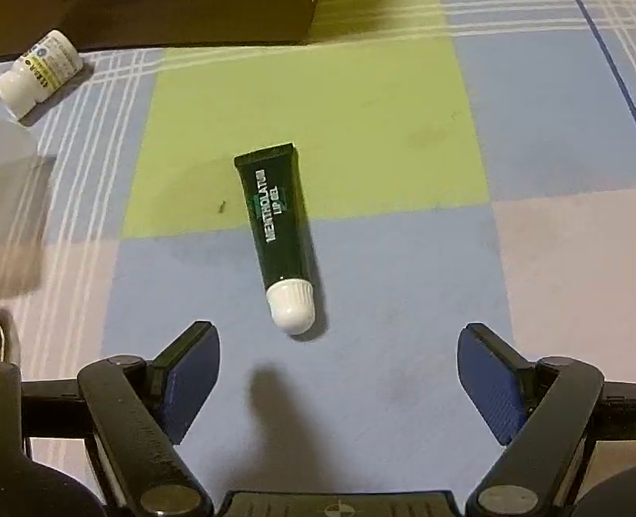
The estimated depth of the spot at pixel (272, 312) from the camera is 7.5 in.
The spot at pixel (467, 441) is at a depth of 6.7 in.
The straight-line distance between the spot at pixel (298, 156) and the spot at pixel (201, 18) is 3.6 in.
